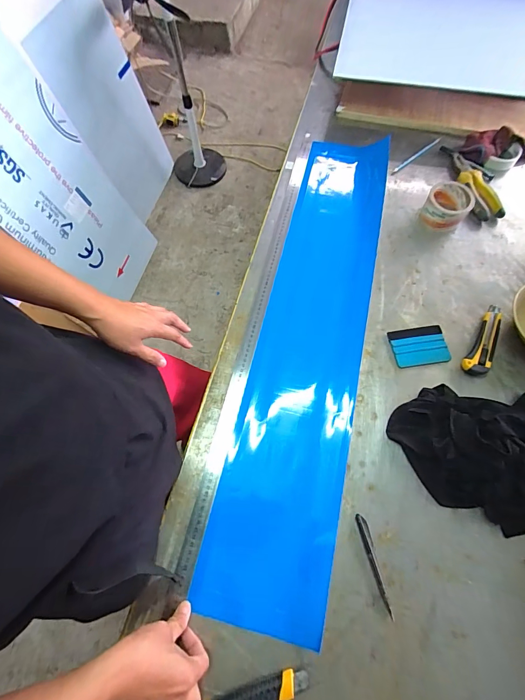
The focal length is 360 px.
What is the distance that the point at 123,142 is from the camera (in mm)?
1562

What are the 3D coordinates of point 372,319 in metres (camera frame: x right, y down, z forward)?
(0.206, -0.057, 0.664)

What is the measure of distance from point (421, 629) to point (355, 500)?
172 mm

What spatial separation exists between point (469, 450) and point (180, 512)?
0.442 m

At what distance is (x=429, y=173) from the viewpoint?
31.84 inches

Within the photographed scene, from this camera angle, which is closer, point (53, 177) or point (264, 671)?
point (264, 671)

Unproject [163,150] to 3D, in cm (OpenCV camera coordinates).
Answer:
(-50.8, -102.0, 182.0)

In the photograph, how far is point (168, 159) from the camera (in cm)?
185.5

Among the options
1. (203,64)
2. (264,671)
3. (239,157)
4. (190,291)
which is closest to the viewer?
(264,671)

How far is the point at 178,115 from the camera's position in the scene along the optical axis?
1987mm

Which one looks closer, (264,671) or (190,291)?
(264,671)

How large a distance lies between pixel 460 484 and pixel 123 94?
6.013 ft

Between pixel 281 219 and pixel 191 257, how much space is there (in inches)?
37.11

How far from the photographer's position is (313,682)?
449 millimetres

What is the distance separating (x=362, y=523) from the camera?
1.716 feet

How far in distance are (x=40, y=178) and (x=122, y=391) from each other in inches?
42.92

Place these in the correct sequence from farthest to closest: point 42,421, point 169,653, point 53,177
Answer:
point 53,177 > point 169,653 > point 42,421

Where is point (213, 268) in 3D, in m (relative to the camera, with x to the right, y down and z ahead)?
(-0.226, -0.372, 1.627)

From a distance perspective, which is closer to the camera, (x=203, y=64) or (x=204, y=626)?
(x=204, y=626)

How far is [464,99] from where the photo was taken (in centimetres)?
85.4

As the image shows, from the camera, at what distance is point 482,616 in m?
0.475

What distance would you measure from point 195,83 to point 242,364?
7.477ft

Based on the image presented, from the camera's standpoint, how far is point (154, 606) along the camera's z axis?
494mm
